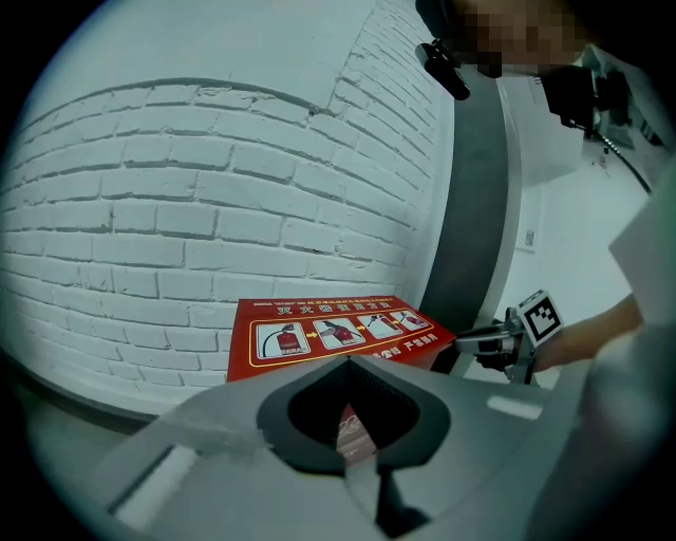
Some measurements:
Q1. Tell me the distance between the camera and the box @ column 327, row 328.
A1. ~221 mm.

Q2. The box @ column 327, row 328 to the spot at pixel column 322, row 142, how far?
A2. ~359 mm.

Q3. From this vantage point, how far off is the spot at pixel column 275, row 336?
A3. ~180 mm.

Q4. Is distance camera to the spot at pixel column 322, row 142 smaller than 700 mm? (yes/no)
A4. Yes.

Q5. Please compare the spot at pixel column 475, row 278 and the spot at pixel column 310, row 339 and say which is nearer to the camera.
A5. The spot at pixel column 310, row 339.

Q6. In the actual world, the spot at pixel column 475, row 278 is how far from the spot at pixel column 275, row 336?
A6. ~508 mm.

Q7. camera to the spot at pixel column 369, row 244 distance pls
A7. ~401 mm.

